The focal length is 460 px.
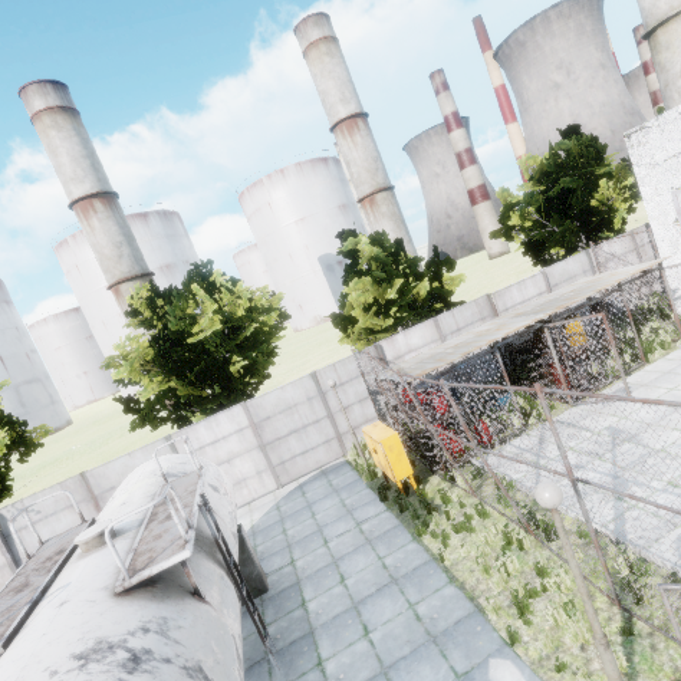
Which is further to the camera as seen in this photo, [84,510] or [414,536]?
[84,510]

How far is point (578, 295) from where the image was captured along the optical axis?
15449mm

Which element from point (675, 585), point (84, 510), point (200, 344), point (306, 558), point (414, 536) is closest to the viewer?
point (675, 585)

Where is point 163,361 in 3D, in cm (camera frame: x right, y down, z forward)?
(-758, 88, 2035)

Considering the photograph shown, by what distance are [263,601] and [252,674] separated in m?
2.24

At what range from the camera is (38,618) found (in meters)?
6.02

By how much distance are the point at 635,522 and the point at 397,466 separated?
6.01 meters

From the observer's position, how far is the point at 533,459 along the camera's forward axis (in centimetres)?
1271

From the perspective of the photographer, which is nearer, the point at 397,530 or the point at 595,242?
the point at 397,530

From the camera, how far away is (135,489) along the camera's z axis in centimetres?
1024

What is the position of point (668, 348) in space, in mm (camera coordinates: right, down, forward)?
(11999, 280, 16052)

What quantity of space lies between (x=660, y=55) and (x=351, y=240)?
55.3 ft

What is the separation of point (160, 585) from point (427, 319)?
651 inches

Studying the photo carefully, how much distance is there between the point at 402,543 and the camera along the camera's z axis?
1146 centimetres

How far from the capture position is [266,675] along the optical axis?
9.16 metres

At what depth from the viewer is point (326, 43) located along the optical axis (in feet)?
208

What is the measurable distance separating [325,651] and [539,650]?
4.13 m

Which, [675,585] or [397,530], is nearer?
[675,585]

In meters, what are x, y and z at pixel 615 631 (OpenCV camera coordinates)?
(4.29, 4.52, 6.93)

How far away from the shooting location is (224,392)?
2008cm

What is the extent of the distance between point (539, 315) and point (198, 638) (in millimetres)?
13044

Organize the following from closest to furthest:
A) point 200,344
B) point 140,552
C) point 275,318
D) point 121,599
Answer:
point 121,599
point 140,552
point 200,344
point 275,318

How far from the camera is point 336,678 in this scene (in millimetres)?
8365
